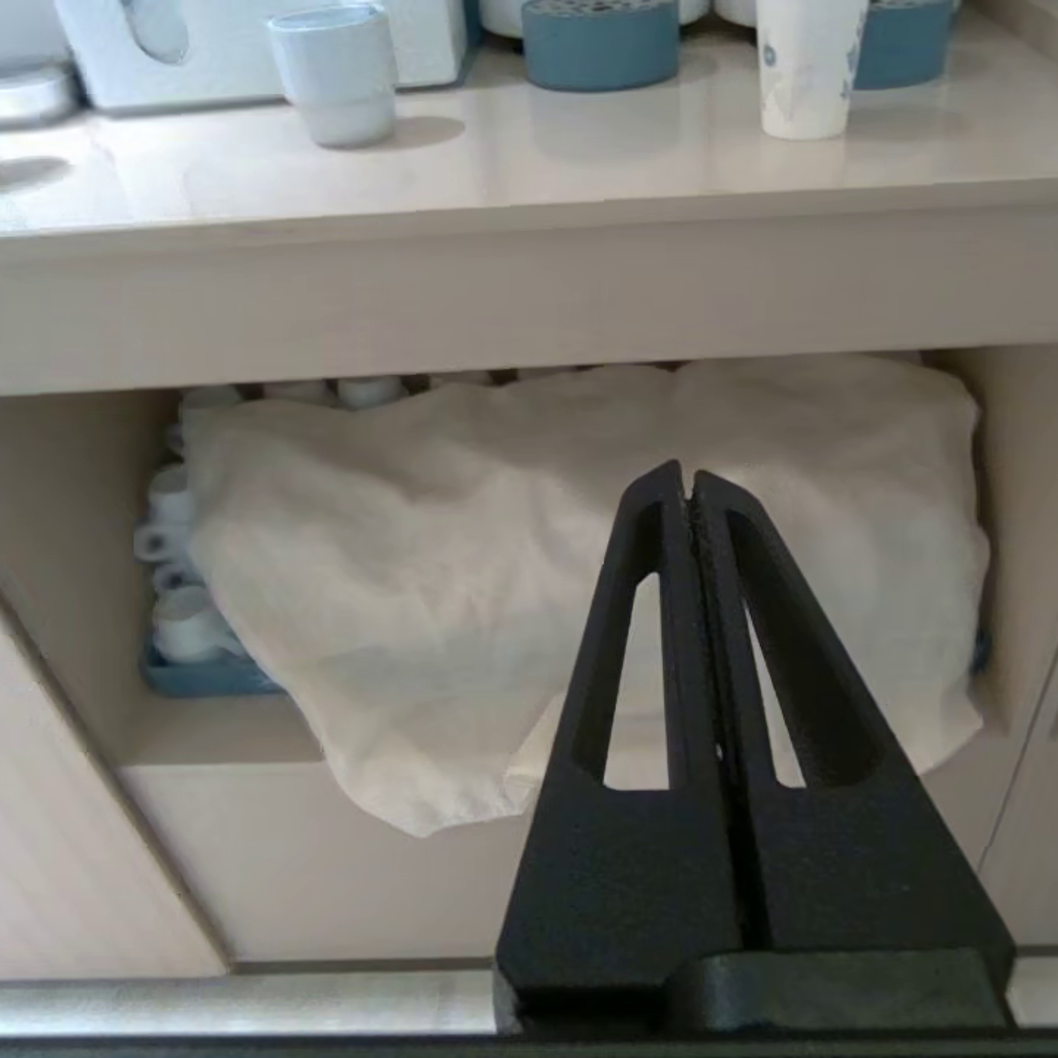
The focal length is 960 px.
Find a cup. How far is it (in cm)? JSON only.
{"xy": [332, 41], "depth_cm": 58.3}
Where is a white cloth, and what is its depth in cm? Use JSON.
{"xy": [404, 519], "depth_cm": 83.1}
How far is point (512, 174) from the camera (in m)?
0.566
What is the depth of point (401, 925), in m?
1.016
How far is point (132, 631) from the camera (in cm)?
89.7
